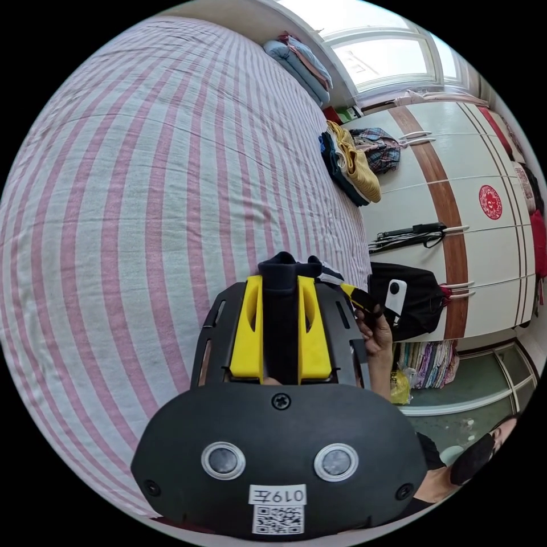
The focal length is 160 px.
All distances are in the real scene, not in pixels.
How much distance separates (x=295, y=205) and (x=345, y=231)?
0.329 metres

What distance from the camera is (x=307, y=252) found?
322mm

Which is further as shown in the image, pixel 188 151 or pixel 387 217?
pixel 387 217

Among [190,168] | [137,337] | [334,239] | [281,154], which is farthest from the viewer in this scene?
[334,239]

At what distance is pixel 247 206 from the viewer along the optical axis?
0.669ft

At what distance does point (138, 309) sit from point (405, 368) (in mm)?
2255

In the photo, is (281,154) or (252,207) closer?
(252,207)

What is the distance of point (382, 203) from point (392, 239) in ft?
1.267

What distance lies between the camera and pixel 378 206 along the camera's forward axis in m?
1.336

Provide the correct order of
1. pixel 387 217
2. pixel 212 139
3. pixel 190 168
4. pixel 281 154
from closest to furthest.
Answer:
pixel 190 168
pixel 212 139
pixel 281 154
pixel 387 217

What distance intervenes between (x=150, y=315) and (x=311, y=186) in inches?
17.27

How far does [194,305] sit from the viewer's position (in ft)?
0.455

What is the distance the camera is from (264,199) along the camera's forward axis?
0.767 ft

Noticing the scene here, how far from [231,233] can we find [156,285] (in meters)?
0.101

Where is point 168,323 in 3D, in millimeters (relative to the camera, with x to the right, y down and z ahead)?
(-94, 41, 119)

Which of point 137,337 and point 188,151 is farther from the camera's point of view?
point 188,151

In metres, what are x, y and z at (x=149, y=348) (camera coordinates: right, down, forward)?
(-0.106, 0.060, 0.102)

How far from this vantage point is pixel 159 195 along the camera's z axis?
0.117 metres

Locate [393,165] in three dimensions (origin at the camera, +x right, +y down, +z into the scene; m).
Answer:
(1.135, -1.070, 1.063)

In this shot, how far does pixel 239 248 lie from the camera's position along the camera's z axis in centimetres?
18.8

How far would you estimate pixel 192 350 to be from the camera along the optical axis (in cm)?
13.1

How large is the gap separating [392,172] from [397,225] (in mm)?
569

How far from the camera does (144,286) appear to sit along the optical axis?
10.6 cm
